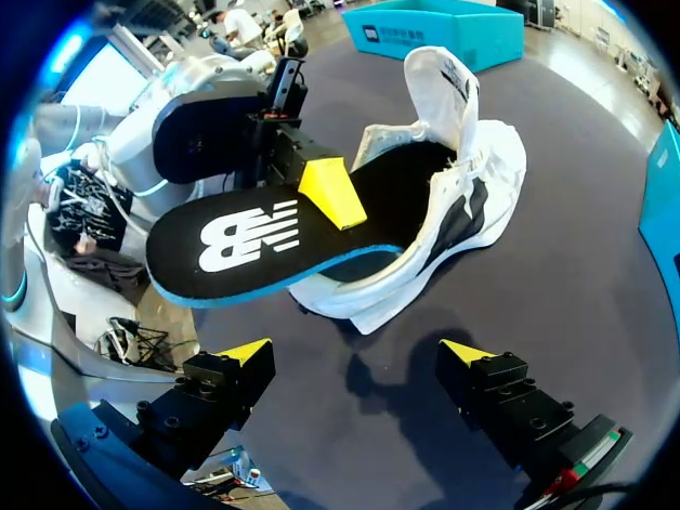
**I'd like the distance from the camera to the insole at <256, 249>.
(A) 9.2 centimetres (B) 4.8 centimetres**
(A)

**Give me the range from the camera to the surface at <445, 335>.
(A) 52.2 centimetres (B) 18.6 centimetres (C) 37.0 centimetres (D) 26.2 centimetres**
(B)

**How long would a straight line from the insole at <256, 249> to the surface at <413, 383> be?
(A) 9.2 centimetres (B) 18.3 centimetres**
(B)

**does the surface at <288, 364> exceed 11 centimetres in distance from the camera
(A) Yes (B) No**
(A)

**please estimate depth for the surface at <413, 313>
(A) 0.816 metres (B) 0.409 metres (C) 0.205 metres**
(C)

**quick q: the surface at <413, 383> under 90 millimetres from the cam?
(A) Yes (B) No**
(B)

